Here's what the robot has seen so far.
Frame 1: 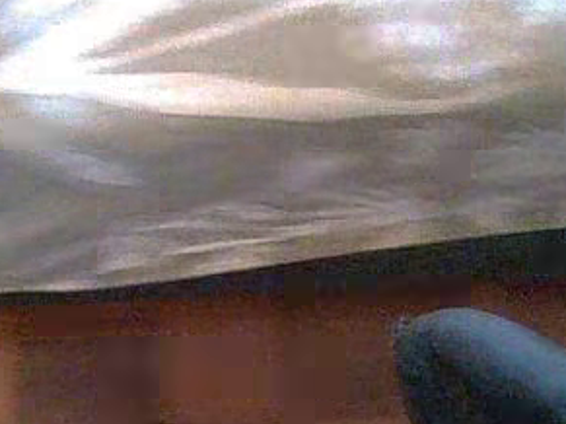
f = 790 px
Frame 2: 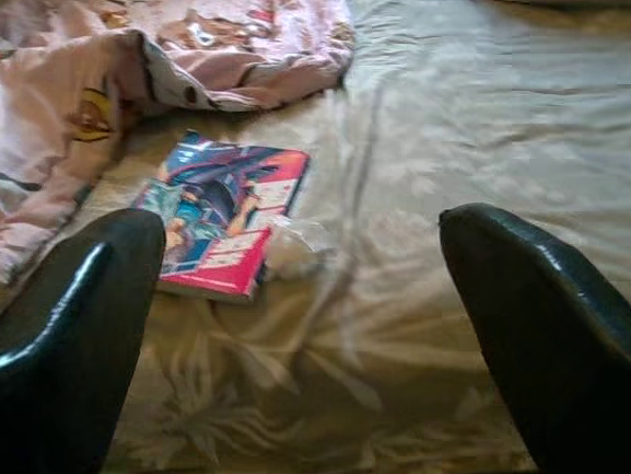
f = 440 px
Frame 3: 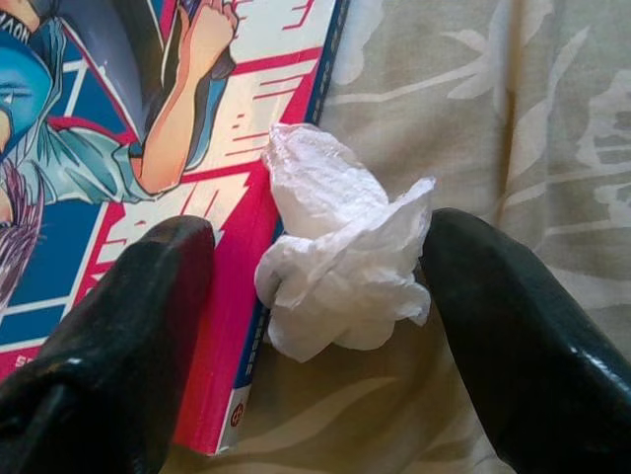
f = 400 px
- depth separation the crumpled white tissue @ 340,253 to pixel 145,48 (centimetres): 4
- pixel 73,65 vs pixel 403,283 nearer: pixel 403,283
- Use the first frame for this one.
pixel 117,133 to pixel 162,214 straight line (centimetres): 7
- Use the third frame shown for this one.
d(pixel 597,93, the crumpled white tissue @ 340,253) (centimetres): 8
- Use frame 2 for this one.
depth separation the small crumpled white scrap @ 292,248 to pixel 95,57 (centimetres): 10
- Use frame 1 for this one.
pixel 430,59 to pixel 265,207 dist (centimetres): 11
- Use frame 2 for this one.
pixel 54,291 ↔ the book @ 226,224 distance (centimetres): 35
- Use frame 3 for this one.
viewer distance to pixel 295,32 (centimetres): 12
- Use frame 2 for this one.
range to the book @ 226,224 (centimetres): 41
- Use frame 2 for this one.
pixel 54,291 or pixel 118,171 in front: pixel 54,291
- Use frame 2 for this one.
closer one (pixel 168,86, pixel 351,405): pixel 351,405
